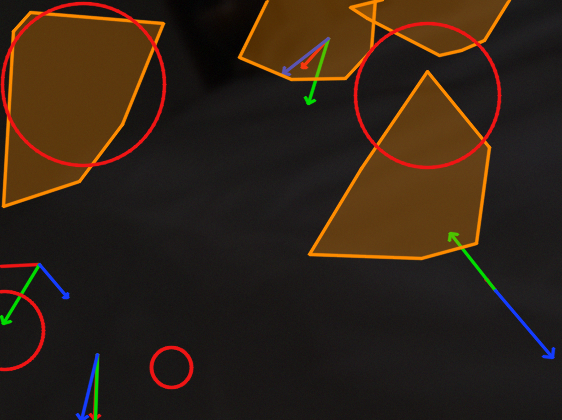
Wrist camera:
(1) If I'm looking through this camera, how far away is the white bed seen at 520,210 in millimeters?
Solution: ~400 millimetres
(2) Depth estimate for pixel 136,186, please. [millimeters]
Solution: ~1056 millimetres
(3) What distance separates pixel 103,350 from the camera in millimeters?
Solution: ~553 millimetres
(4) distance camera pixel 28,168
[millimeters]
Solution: ~3474 millimetres
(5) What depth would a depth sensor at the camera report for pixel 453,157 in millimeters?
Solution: ~479 millimetres
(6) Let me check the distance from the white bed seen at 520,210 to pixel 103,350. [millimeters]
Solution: ~324 millimetres
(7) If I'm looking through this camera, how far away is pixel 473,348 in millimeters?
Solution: ~354 millimetres
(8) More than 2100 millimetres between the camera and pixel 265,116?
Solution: no
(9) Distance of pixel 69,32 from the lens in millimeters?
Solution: ~3513 millimetres
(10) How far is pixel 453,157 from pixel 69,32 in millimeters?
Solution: ~3299 millimetres
